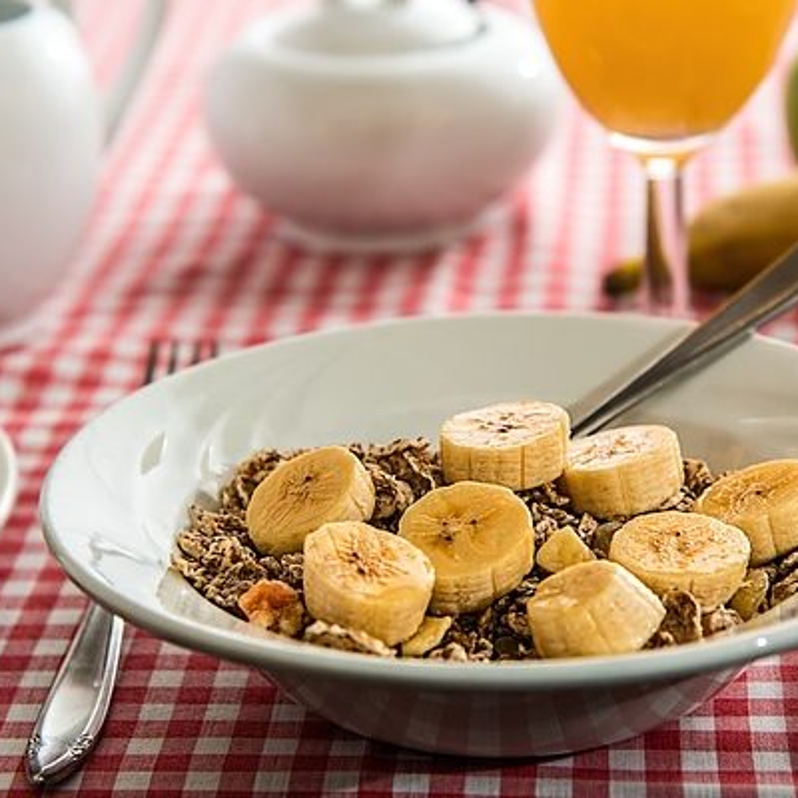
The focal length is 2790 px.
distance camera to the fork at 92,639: 66.5 centimetres
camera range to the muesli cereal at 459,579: 60.0 centimetres
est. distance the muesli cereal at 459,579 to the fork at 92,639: 10.8 centimetres
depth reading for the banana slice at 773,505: 62.3 centimetres
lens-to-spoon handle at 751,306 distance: 71.9 centimetres
